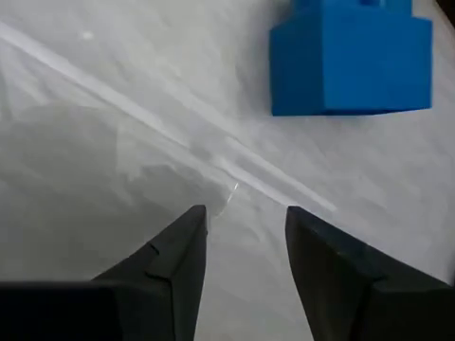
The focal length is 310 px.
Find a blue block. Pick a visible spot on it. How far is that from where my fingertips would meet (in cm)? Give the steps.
Where the fingertips would meet: pixel (247, 222), depth ≈ 10.9 cm
Blue block: pixel (351, 50), depth ≈ 11.5 cm
Ahead = object depth - fingertip depth = 11.5 - 10.9 = 0.6 cm
Right of the fingertips ≈ 4.0 cm
Down from the fingertips ≈ -6.4 cm
Distance = √(ahead² + right² + down²) = √(0.6² + 4.0² + (-6.4)²) = 7.6 cm
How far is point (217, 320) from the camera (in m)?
0.13
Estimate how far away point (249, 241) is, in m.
0.14
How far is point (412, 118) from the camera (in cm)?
18.0
